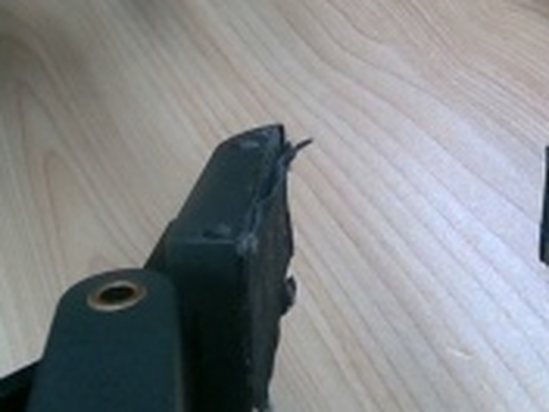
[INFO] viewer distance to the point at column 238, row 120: 25.8 cm
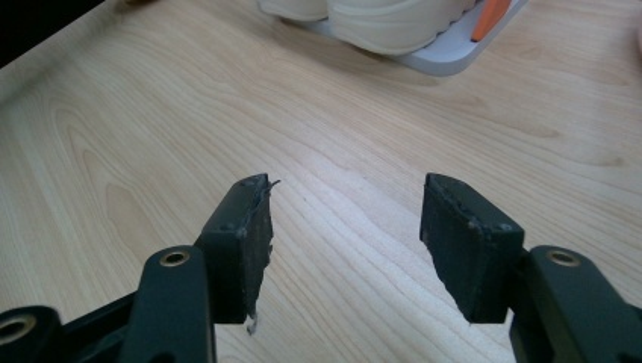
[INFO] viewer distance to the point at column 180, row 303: 5.7 cm
